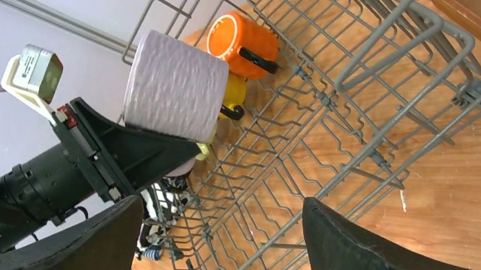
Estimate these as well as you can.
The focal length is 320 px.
Quick check: the orange cup seen at 238,44 or the dish rack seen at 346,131, which is closer to the claw? -> The answer is the dish rack.
How far would my fingertips travel in a straight line to get to the yellow cup seen at 233,98? -> 42.3 cm, roughly.
